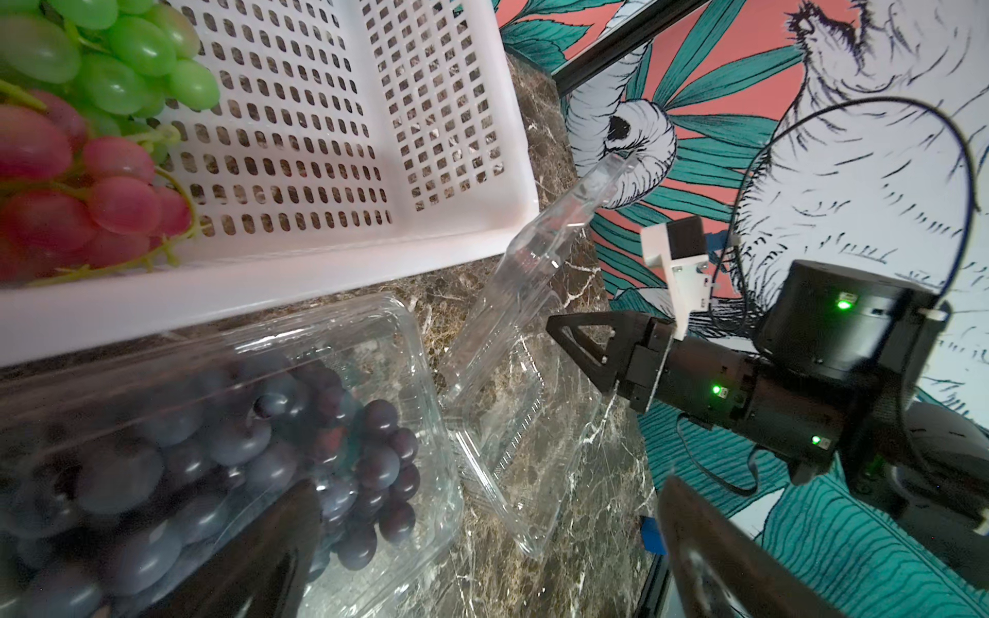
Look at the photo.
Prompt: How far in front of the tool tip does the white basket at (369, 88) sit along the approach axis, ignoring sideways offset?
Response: Around 24.9 cm to go.

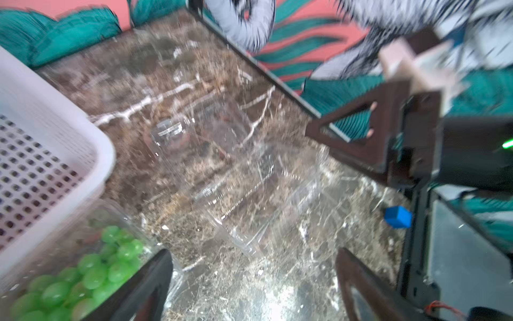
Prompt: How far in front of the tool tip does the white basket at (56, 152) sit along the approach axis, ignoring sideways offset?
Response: Around 16.6 cm to go.

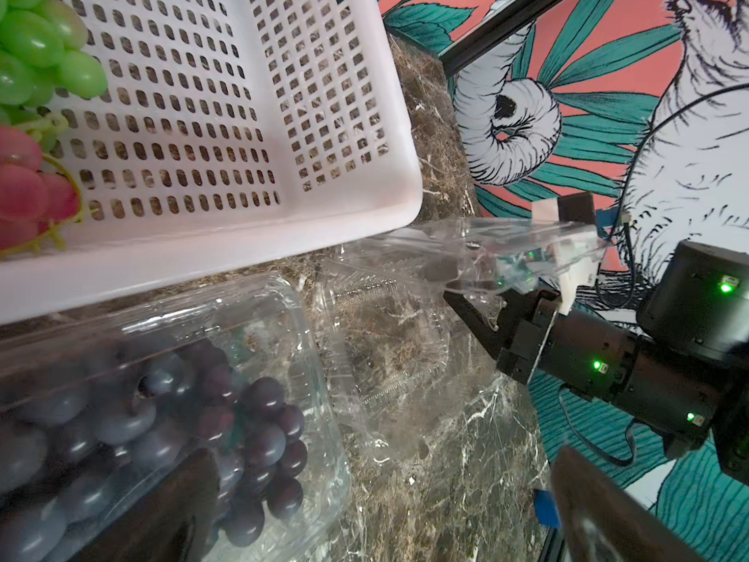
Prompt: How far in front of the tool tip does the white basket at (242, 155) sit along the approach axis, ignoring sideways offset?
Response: Around 20.6 cm to go.

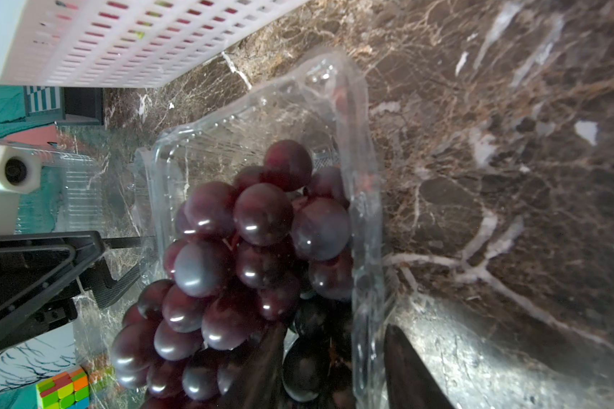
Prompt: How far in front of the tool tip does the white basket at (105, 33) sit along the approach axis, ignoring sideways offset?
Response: Around 8.0 cm to go.

